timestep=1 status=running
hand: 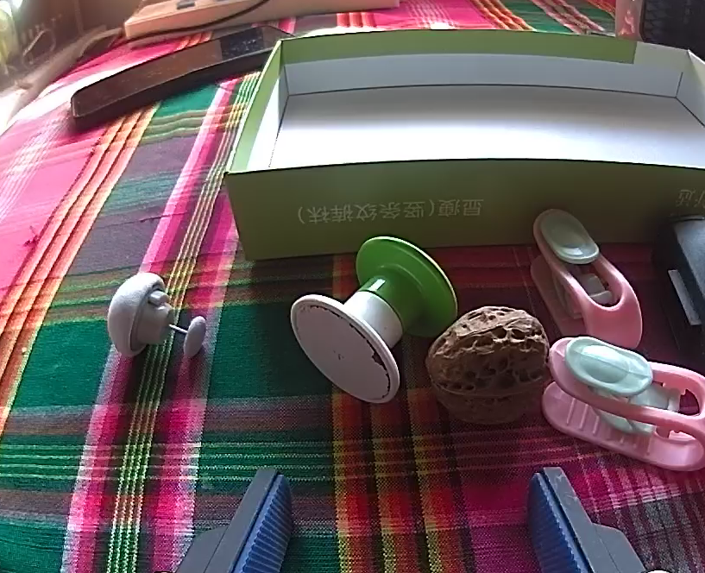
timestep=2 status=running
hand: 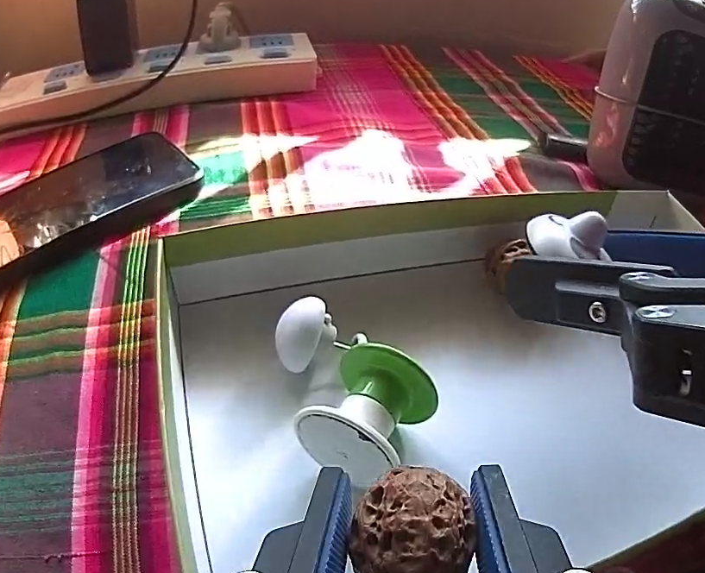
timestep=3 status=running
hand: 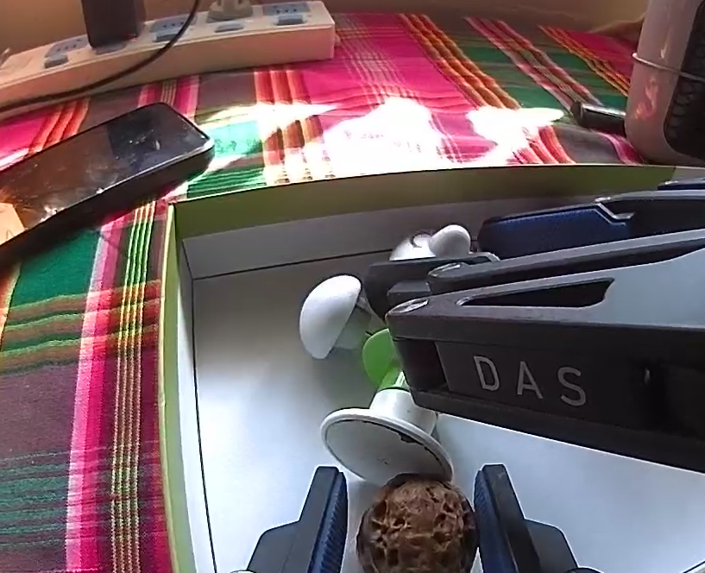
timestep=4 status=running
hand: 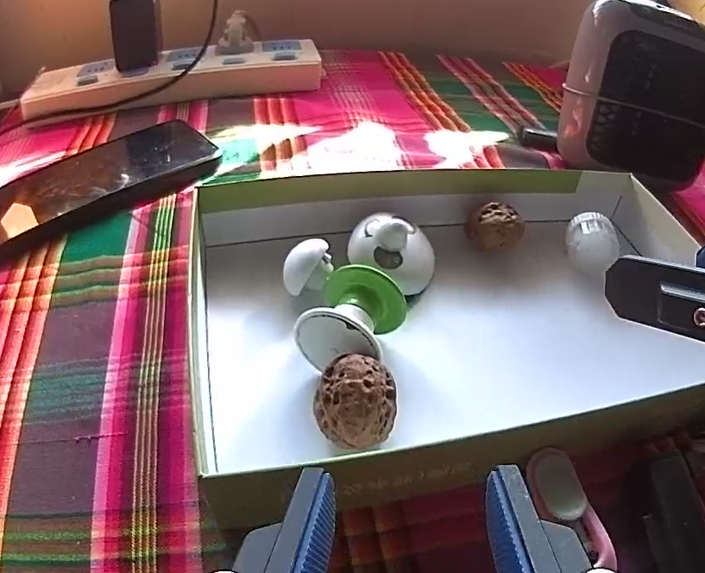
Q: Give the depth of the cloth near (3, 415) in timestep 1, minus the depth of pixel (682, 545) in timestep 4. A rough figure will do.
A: 2 centimetres
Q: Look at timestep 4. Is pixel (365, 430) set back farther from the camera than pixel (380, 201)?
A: No
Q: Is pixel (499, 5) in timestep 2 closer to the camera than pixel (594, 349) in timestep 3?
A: No
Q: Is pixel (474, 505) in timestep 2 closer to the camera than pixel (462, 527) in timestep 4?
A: Yes
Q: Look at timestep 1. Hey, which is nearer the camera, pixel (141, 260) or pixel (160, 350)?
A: Pixel (160, 350)
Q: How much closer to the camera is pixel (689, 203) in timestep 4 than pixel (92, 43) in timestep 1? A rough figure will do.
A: 14 centimetres
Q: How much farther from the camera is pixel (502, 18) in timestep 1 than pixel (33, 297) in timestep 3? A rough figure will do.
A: 22 centimetres
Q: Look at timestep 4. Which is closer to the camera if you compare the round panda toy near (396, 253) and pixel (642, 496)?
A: Pixel (642, 496)
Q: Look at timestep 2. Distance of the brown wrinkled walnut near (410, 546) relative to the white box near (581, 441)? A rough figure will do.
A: About 10 centimetres
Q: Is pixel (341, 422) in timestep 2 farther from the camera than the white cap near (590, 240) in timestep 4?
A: No
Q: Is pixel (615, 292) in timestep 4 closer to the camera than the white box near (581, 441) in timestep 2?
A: Yes
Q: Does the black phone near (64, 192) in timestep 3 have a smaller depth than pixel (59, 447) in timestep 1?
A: No
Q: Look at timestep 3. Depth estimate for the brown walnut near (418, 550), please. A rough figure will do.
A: About 10 centimetres
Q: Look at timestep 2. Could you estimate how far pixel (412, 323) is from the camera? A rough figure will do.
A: About 20 centimetres
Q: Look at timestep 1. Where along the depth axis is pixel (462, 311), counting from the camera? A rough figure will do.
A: About 16 centimetres
